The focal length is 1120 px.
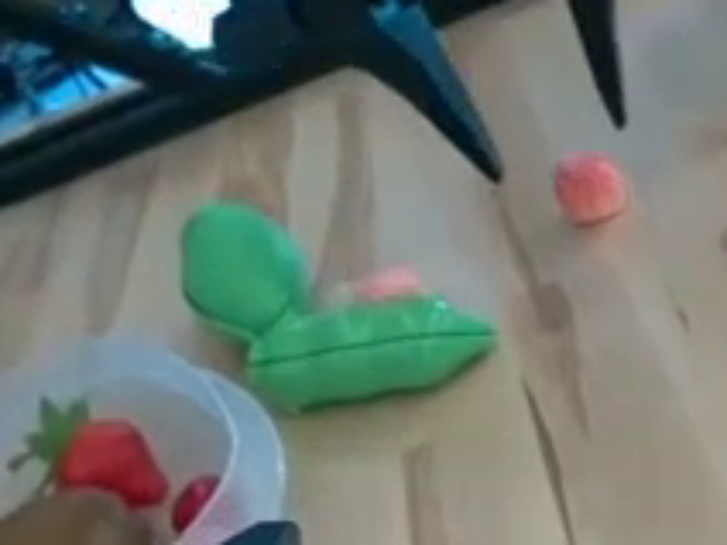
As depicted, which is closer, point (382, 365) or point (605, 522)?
point (605, 522)

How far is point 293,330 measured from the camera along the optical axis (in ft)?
1.28

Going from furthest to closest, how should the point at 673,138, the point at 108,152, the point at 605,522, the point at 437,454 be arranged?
the point at 108,152 → the point at 673,138 → the point at 437,454 → the point at 605,522

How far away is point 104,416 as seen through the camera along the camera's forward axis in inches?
15.29

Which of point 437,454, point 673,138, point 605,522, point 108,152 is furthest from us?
point 108,152

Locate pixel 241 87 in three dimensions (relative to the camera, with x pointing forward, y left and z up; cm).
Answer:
(72.1, 7.1, 11.2)

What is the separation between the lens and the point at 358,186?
1.795 ft

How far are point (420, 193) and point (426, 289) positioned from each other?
8.8 centimetres

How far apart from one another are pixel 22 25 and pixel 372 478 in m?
0.48

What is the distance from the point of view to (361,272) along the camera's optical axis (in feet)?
1.55

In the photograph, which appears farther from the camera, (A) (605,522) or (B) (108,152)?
(B) (108,152)

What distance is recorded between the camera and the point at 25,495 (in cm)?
38.3

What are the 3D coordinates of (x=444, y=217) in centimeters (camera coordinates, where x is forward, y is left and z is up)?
(48.3, -3.6, 2.3)

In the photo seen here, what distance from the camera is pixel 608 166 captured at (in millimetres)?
417

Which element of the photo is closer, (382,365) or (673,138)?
(382,365)

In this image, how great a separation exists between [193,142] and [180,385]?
14.34 inches

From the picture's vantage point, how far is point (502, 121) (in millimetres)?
543

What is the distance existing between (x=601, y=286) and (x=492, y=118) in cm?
18.7

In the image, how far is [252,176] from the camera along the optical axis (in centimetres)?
62.0

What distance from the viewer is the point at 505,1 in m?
0.69

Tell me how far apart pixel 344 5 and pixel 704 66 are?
0.20 m

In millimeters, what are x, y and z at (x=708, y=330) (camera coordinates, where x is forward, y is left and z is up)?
(336, -107, -18)

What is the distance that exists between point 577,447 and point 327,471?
87mm
